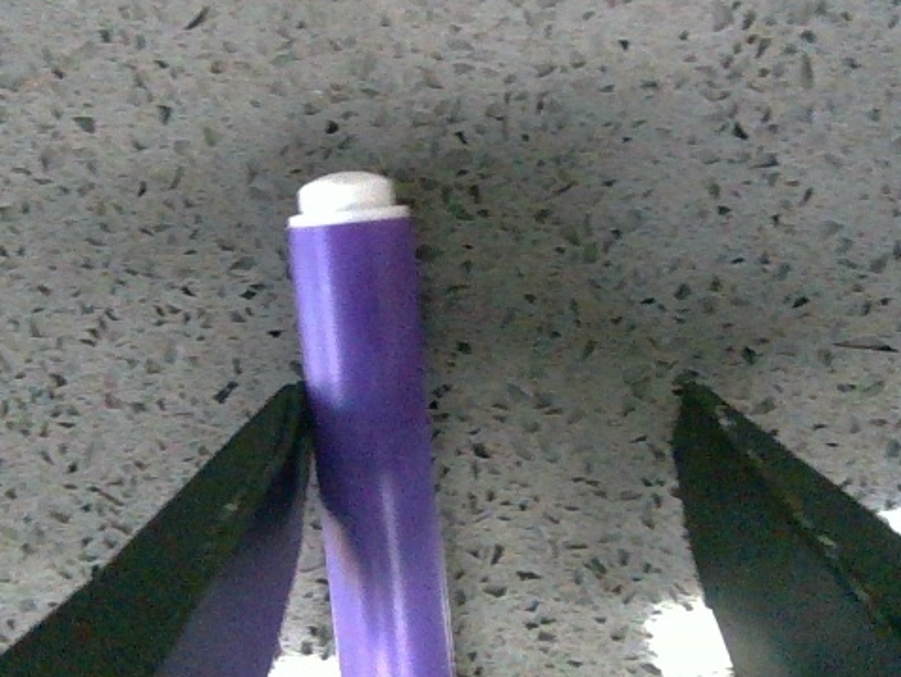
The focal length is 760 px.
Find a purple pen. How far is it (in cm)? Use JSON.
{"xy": [351, 232], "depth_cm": 9.1}
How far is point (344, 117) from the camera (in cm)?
10.4
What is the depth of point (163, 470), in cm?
10.8
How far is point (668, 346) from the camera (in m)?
0.104
